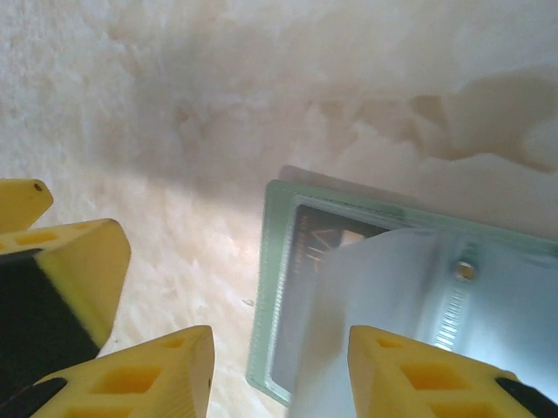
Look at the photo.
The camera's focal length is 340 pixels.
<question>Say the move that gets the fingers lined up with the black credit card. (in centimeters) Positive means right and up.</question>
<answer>1.7, 0.2</answer>
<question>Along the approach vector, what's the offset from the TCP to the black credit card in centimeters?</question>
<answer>5.9</answer>
